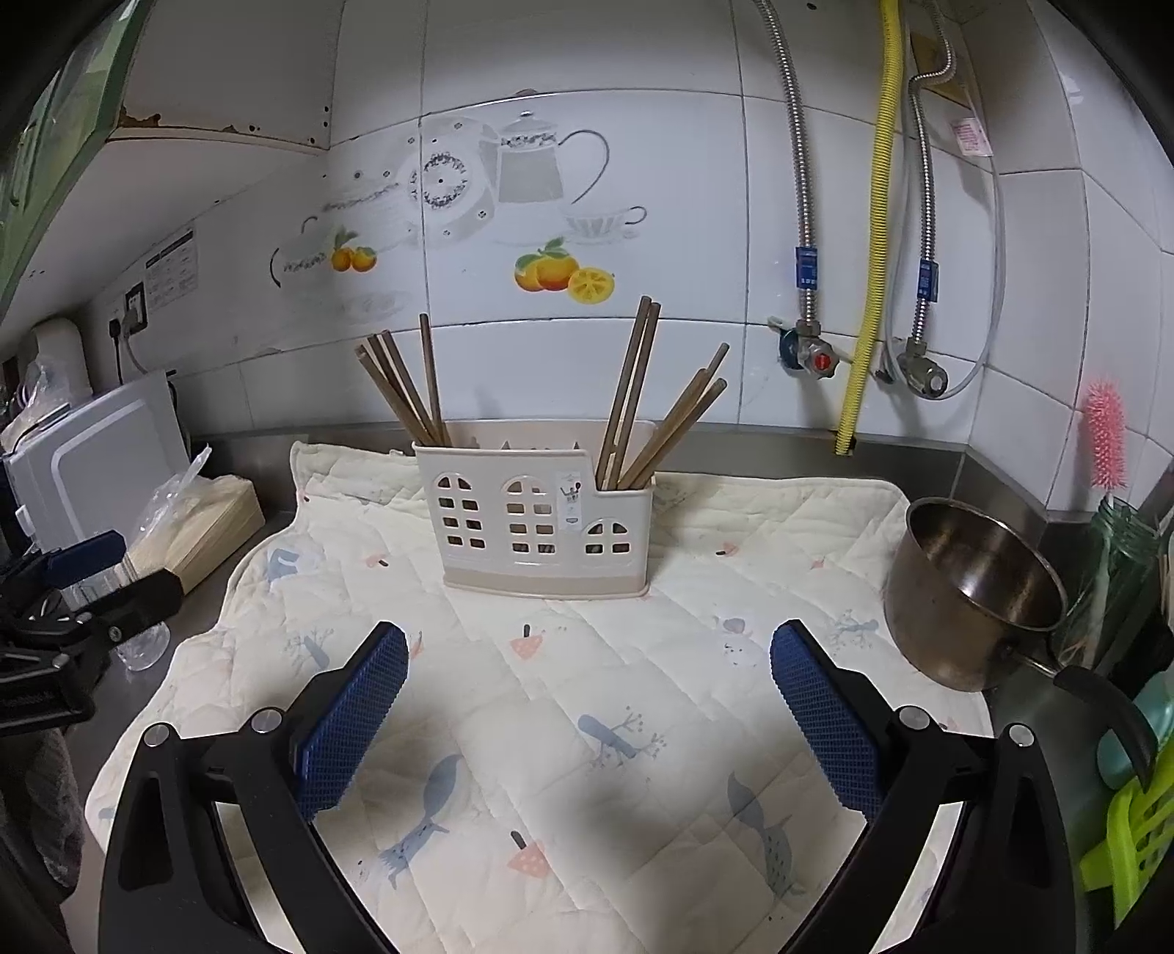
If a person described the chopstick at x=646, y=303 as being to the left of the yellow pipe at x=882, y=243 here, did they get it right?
Yes.

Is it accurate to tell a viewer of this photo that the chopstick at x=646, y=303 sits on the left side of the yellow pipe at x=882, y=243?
Yes.

